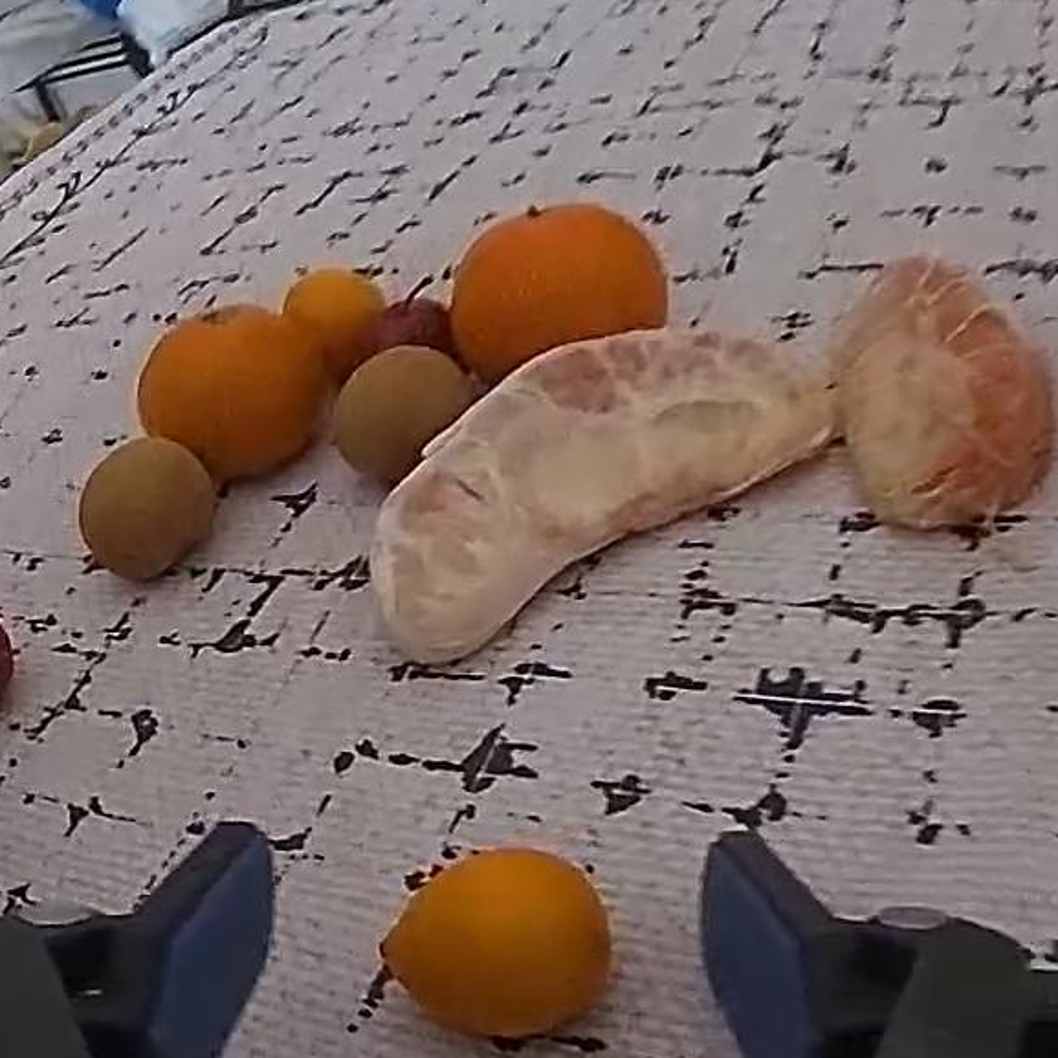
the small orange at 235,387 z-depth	27 cm.
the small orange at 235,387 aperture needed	4 cm.
